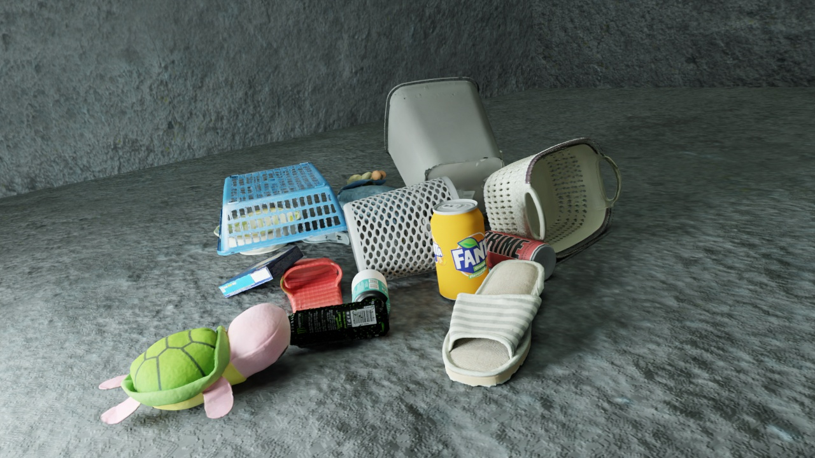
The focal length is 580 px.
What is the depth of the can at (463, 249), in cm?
88.5
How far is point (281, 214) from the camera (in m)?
1.190
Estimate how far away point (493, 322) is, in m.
0.741
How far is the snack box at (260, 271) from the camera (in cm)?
100.9
